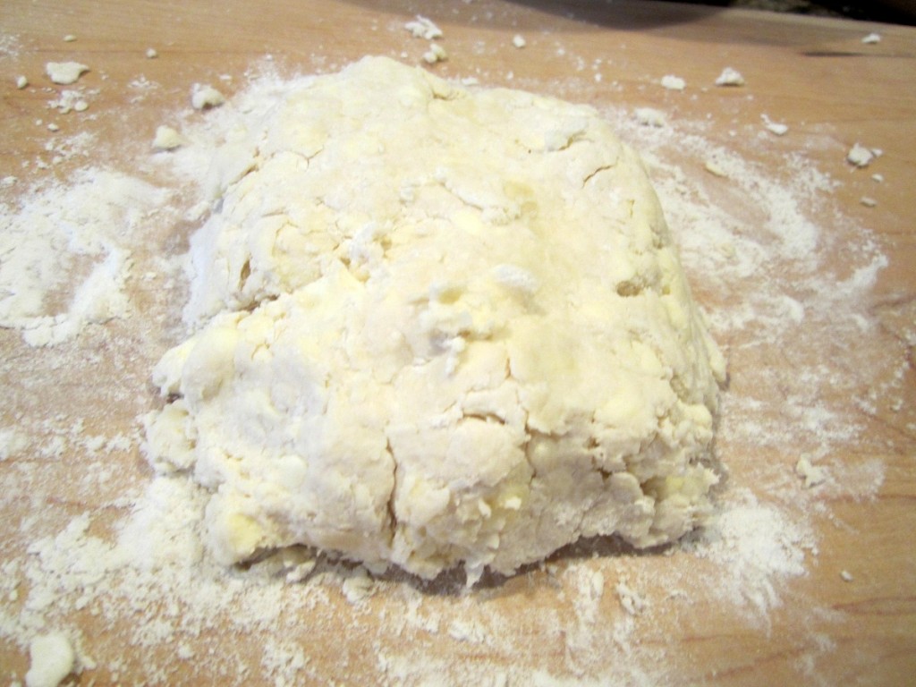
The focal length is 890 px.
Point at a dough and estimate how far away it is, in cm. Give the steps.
Position in the image: (435, 333)
Edge pixels: (192, 282), (715, 392)
Size in the image = sqrt((715 - 192)^2 + (392 - 282)^2) = 534 px
True size ≈ 15.5 cm
Depth = focal length * true size / size in the image = 890 * 15.5 / 534 = 25.8 cm
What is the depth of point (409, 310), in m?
0.246
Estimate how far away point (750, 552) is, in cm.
28.1
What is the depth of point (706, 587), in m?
0.274
